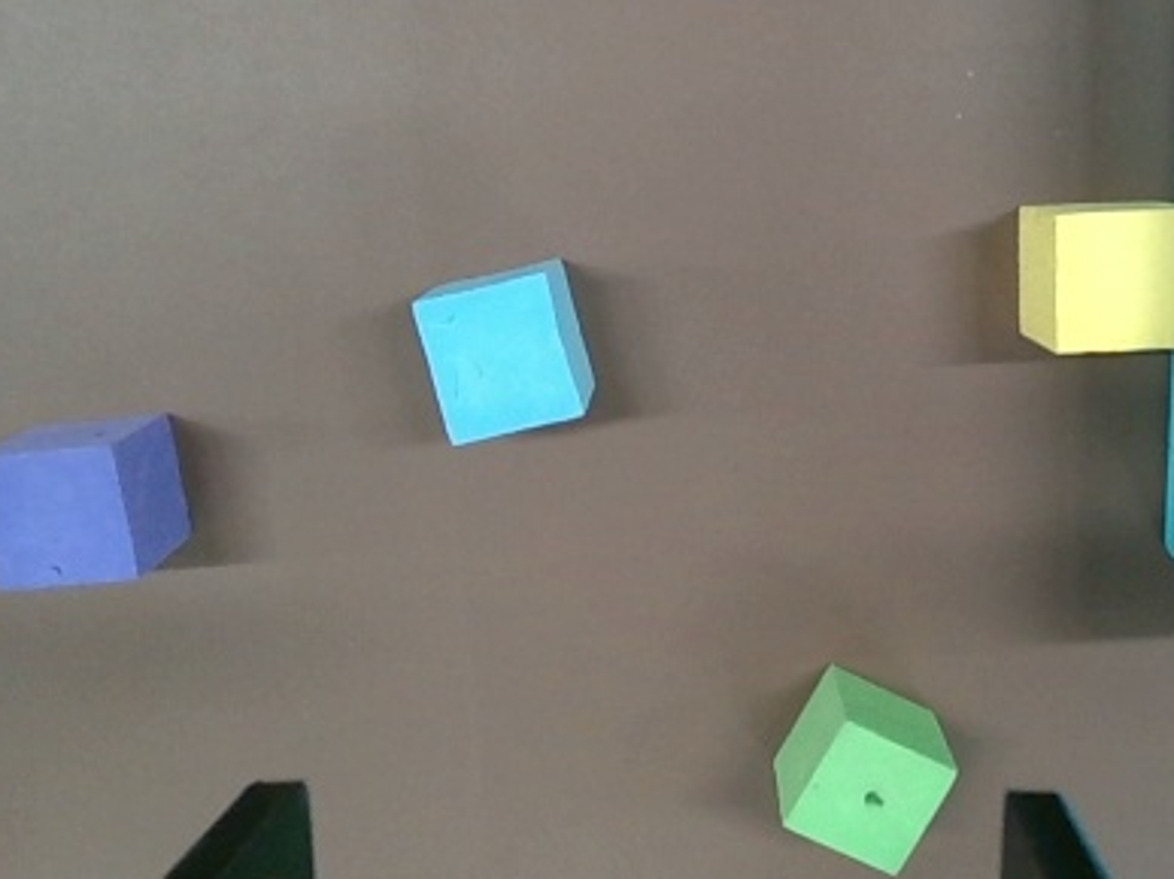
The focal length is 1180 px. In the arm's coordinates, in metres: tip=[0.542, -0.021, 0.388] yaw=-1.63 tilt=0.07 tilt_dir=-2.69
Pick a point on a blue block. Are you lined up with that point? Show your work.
Blue block: pixel (80, 504)
Spot straight below the gripper: (685, 373)
Gap right in the picture ≈ -0.253 m
Gap up in the picture ≈ -0.041 m
Picture right, in the arm's axes = (cos(yaw), sin(yaw)) = (cos(-1.63), sin(-1.63)) = (-0.059, -0.998)
Picture up, in the arm's axes = (-sin(yaw), cos(yaw)) = (0.998, -0.059)
Move = gap right · picture right + gap up · picture up = -0.253 · (-0.059, -0.998) + (-0.041) · (0.998, -0.059) = (-0.026, 0.255) m
Target = tip + move = (0.542, -0.021) + (-0.026, 0.255) = (0.516, 0.234) m
Length of the move = √((-0.026)² + 0.255²) = 0.256 m
Lined up (within 0.02 m)? 0.256 ≥ 0.02, so no
